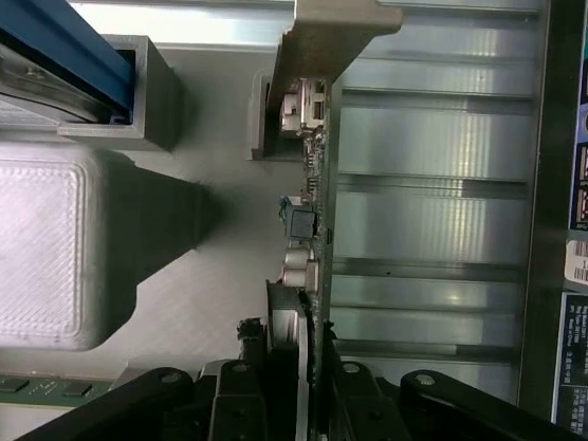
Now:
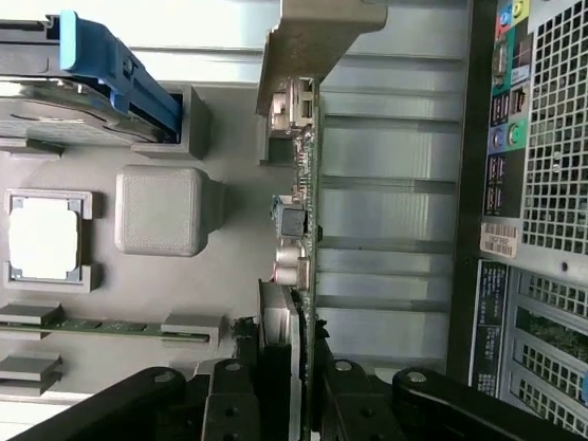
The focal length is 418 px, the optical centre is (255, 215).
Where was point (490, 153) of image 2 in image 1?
[580, 142]
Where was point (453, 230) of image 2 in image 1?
[519, 249]
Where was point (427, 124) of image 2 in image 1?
[484, 102]
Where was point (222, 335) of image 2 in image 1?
hidden
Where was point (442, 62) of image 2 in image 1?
[506, 18]
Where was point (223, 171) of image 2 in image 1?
[201, 168]
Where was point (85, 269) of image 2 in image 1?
hidden
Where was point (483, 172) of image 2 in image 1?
[570, 170]
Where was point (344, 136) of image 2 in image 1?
[366, 119]
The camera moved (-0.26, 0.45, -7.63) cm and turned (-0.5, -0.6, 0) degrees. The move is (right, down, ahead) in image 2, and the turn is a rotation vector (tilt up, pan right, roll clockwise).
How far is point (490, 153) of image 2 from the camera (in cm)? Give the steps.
Match in image 1: (580, 142)
Lens distortion: small
With the camera's turn undone = (580, 142) rotated by (0.5, 0.6, 0) degrees = (588, 138)
Shift in x = 588 - 490 = 98 px
Pixels from centre = 588 - 255 = 333 px
Depth = (focal length * move right - pixels from centre * move ahead) / shift = (418 * (-0.26) - 333 * (-7.63)) / 98 = (-108.68 - (-2540.79)) / 98 = 2432.11 / 98 = 24.8 cm
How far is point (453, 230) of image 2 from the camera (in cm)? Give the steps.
Match in image 1: (519, 249)
Lens distortion: small
With the camera's turn undone = (519, 249) rotated by (0.5, 0.6, 0) degrees = (525, 246)
Shift in x = 525 - 453 = 72 px
Pixels from centre = 525 - 255 = 270 px
Depth = (focal length * move right - pixels from centre * move ahead) / shift = (418 * (-0.26) - 270 * (-7.63)) / 72 = (-108.68 - (-2060.1)) / 72 = 1951.42 / 72 = 27.1 cm
